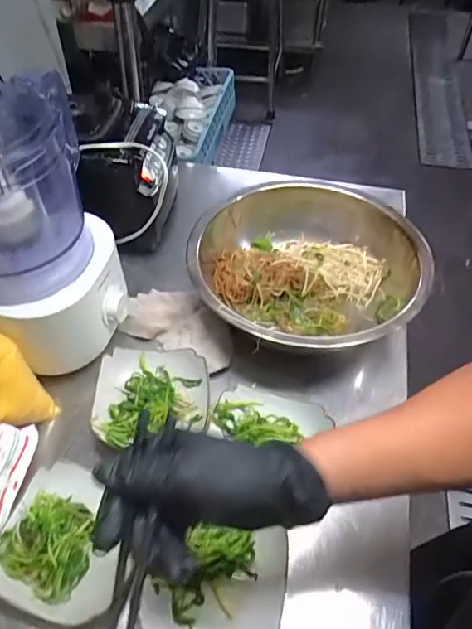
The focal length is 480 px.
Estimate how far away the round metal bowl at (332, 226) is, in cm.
67.3
